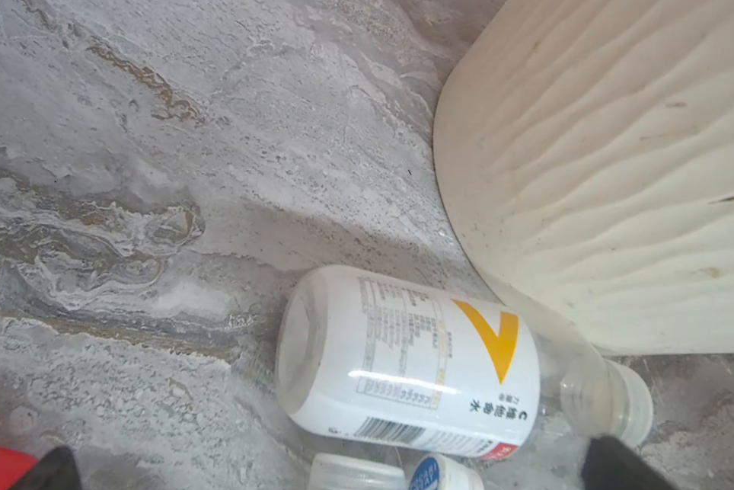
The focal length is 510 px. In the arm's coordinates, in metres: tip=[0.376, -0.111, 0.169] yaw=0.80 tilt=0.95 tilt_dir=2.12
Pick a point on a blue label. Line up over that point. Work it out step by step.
Blue label: at (425, 479)
Spot straight below the gripper: (212, 454)
Error right in the image ≈ 0.090 m
Error up in the image ≈ -0.011 m
Image right, in the arm's axes = (cos(yaw), sin(yaw)) = (cos(0.80), sin(0.80)) = (0.697, 0.717)
Image up, in the arm's axes = (-sin(yaw), cos(yaw)) = (-0.717, 0.697)
Move = error right × image right + error up × image up = 0.090 × (0.697, 0.717) + (-0.011) × (-0.717, 0.697) = (0.071, 0.057) m
New position = tip + move = (0.376, -0.111) + (0.071, 0.057) = (0.447, -0.054) m
Length of the move = √(0.071² + 0.057²) = 0.091 m
Lined up before the move (within 0.02 m)? 0.091 ≥ 0.02, so no
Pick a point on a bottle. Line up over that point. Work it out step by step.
Bottle: at (410, 365)
Spot straight below the gripper: (212, 454)
Error right in the image ≈ 0.065 m
Error up in the image ≈ 0.029 m
Image right, in the arm's axes = (cos(yaw), sin(yaw)) = (cos(0.80), sin(0.80)) = (0.697, 0.717)
Image up, in the arm's axes = (-sin(yaw), cos(yaw)) = (-0.717, 0.697)
Move = error right × image right + error up × image up = 0.065 × (0.697, 0.717) + 0.029 × (-0.717, 0.697) = (0.025, 0.067) m
New position = tip + move = (0.376, -0.111) + (0.025, 0.067) = (0.401, -0.044) m
Length of the move = √(0.025² + 0.067²) = 0.072 m
Lined up before the move (within 0.02 m)? 0.072 ≥ 0.02, so no
